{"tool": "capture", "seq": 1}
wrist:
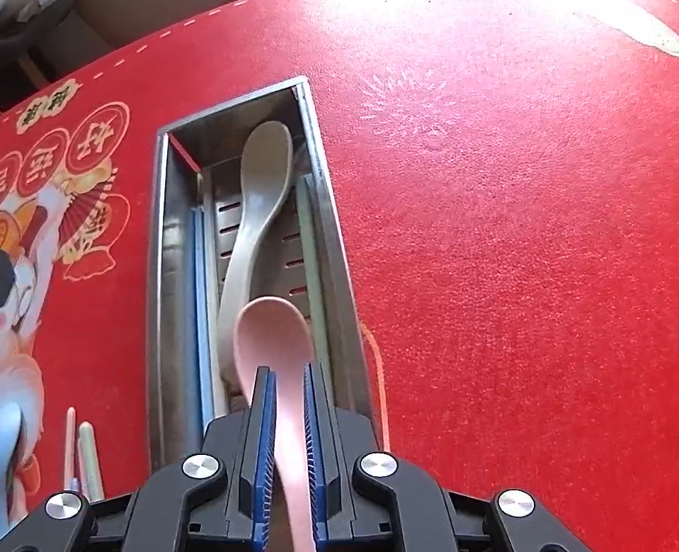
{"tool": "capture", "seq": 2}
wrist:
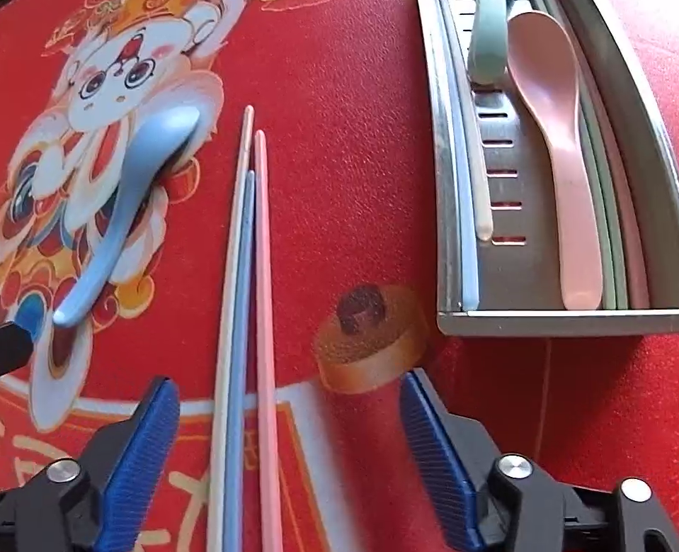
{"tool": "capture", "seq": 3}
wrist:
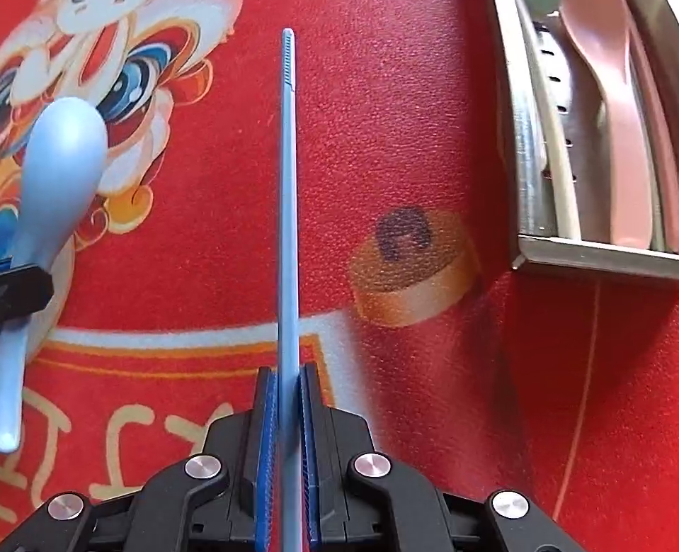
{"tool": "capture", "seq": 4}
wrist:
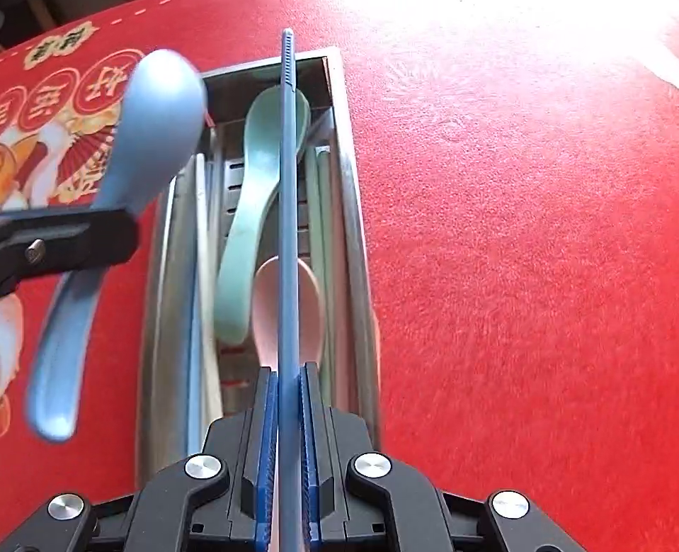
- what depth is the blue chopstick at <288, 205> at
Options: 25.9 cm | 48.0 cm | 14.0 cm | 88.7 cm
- 14.0 cm
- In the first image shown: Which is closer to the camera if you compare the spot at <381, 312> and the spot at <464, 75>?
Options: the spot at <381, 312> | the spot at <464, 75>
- the spot at <381, 312>
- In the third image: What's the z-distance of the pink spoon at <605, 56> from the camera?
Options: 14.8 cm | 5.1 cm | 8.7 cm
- 14.8 cm
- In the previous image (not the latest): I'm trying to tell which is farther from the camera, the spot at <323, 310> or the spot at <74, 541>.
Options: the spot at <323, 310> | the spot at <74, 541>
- the spot at <323, 310>
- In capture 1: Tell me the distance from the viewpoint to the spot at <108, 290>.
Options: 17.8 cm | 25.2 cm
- 25.2 cm
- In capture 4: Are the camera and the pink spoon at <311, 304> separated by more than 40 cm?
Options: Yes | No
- No
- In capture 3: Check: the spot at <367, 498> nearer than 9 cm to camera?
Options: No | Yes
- Yes
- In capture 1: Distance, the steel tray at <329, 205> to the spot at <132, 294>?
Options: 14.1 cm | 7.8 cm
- 14.1 cm
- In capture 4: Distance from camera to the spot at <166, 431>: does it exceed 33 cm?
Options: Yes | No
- No
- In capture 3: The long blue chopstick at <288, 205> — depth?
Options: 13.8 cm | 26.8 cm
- 13.8 cm
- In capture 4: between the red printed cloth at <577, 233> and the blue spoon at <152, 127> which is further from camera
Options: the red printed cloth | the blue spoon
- the red printed cloth
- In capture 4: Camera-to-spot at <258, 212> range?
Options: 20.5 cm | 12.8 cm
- 20.5 cm
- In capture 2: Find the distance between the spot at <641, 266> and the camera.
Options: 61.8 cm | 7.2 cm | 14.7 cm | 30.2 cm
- 14.7 cm
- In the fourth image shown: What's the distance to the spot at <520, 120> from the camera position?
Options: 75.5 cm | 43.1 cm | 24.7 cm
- 24.7 cm
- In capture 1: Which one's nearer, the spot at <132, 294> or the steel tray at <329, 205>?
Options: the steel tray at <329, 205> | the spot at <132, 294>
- the steel tray at <329, 205>
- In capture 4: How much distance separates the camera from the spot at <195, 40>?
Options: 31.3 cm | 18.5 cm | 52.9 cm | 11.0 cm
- 31.3 cm
